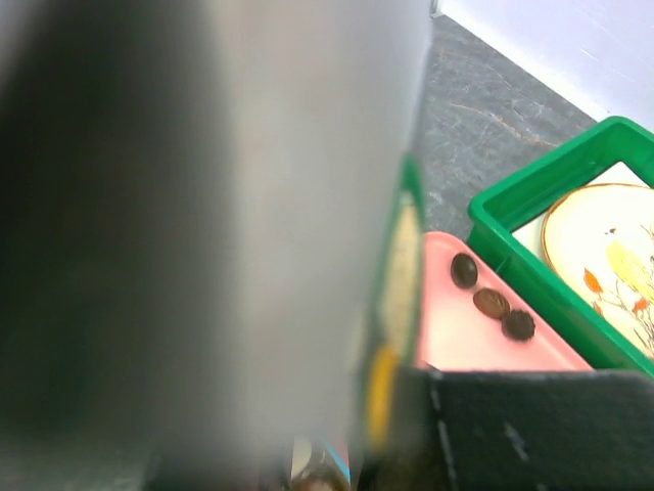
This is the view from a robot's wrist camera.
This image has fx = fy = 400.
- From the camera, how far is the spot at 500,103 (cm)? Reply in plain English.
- Relative to the camera, the spot at 500,103 sits at a depth of 55.6 cm.
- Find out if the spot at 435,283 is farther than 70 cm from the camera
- no
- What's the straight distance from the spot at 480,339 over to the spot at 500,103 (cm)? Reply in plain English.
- The distance of the spot at 480,339 from the spot at 500,103 is about 35.7 cm.
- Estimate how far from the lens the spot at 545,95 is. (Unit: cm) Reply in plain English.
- From the lens, the spot at 545,95 is about 56.9 cm away.
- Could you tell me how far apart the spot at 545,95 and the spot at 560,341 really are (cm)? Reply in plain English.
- In the real scene, the spot at 545,95 and the spot at 560,341 are separated by 38.6 cm, point to point.
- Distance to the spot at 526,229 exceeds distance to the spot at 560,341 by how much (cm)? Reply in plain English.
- With the spot at 560,341 set to zero depth, the spot at 526,229 sits at 5.6 cm.
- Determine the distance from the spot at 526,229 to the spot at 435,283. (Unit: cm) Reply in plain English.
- The vector from the spot at 526,229 to the spot at 435,283 has a length of 11.3 cm.
